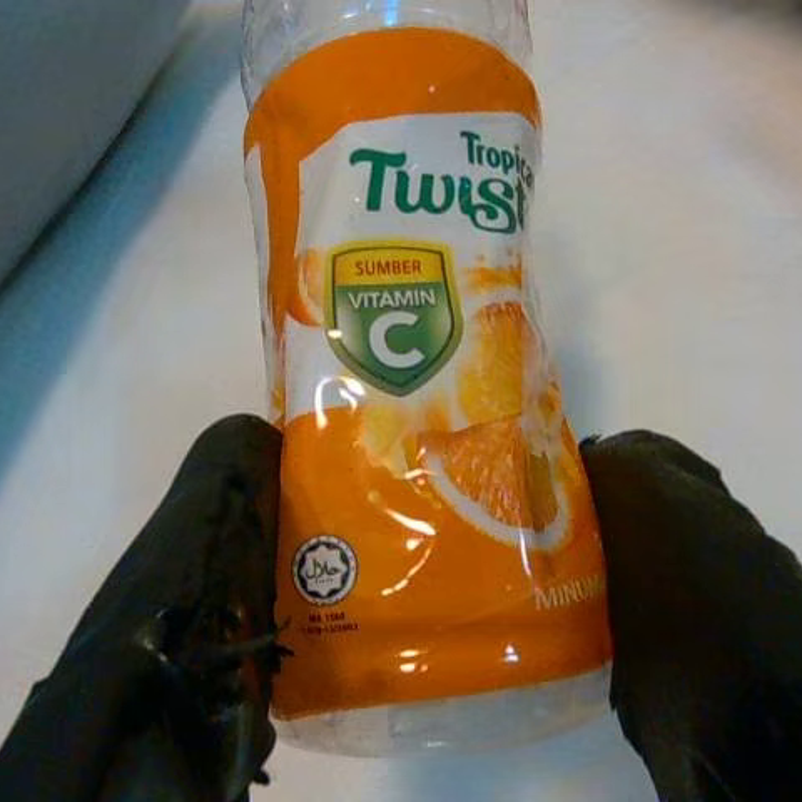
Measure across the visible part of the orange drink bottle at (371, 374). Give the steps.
Actual size: about 4.0 cm
Edge pixels: (268, 380), (550, 366)
Size in the image = sqrt((550 - 268)^2 + (380 - 366)^2) = 282 px
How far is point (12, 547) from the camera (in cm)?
18.8
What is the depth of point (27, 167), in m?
0.223
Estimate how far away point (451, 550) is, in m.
0.078
